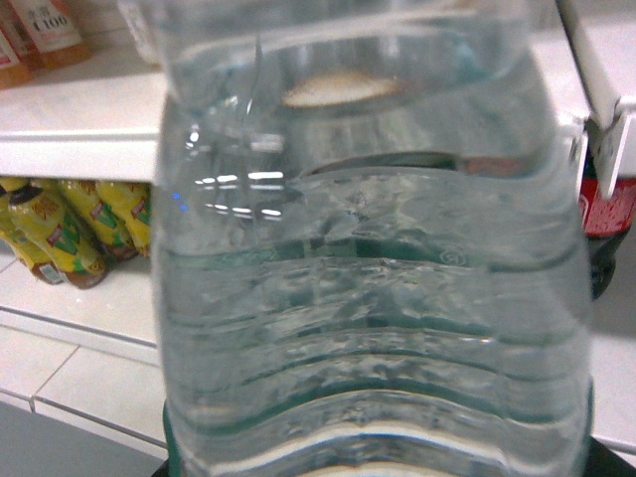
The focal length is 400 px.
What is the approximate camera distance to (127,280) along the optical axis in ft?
2.118

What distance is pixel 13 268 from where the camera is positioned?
2.432 ft

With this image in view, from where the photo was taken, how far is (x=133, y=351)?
552 millimetres

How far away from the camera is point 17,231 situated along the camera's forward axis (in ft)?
1.977

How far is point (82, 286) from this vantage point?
0.640 m

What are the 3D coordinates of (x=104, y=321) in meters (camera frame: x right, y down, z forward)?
(-0.327, 0.109, 0.586)

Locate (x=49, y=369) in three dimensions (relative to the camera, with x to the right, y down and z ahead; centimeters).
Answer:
(-61.0, 26.8, 87.3)

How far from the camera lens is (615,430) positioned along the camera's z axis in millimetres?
345

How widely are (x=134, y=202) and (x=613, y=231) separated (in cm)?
59.3

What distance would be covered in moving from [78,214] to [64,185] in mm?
52

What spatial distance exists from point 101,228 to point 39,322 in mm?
177

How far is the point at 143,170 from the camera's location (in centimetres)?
26.6

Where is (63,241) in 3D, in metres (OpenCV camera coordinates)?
(-0.393, -0.009, 0.591)

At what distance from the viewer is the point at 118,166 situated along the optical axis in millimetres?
278

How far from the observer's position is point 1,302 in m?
0.670
